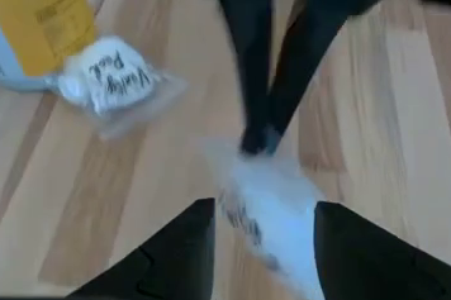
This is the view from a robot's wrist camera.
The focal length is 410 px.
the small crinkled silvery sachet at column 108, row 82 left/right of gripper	Left.
